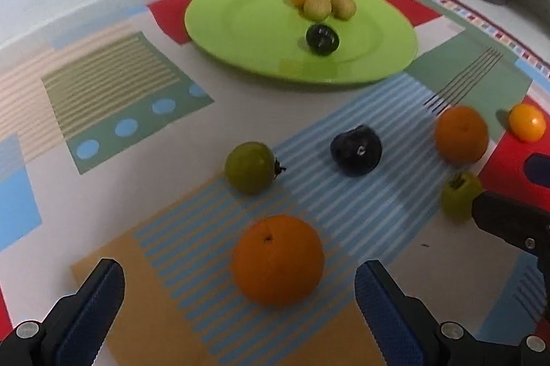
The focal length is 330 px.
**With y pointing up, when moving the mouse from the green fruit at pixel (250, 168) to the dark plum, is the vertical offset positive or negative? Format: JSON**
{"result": "positive"}

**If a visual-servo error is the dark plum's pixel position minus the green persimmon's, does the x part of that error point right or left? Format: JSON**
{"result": "left"}

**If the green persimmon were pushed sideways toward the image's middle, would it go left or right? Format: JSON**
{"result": "left"}

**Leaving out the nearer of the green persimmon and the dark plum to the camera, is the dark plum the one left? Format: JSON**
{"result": "yes"}

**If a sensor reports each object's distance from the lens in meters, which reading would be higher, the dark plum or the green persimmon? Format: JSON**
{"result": "the dark plum"}

